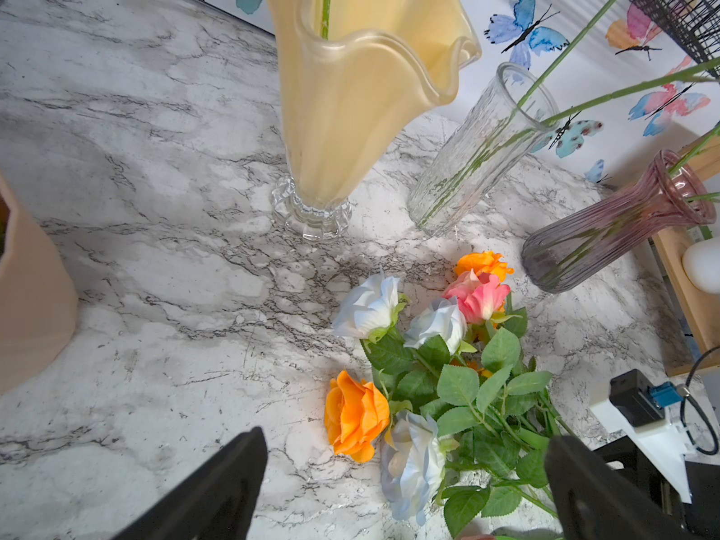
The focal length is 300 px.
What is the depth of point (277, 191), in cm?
33.4
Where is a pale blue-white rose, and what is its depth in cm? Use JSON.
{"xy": [414, 456], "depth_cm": 25.8}
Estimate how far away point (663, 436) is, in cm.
23.4
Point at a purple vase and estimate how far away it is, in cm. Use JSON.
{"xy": [577, 245], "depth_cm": 41.5}
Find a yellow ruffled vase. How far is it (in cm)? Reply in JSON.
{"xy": [363, 80], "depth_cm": 17.1}
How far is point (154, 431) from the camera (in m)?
0.232
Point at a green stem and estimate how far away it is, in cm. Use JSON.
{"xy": [592, 23], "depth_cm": 28.2}
